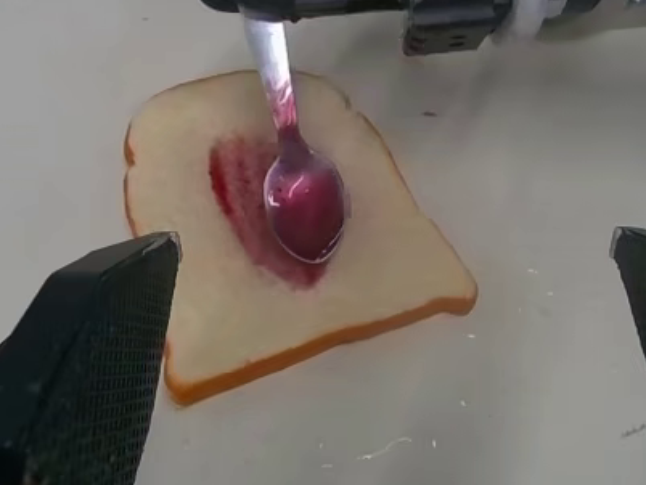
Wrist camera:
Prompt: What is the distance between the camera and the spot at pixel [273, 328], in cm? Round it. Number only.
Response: 21

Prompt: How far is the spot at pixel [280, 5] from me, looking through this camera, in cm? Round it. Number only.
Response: 21

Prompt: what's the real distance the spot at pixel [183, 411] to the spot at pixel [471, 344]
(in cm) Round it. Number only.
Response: 10

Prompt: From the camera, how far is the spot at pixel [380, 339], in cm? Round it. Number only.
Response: 22

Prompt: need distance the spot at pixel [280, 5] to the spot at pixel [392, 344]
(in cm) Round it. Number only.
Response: 12

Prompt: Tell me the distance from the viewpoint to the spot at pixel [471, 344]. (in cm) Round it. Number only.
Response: 22

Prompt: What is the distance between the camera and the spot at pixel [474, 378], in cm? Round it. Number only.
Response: 21

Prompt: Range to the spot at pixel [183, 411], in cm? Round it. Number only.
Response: 21

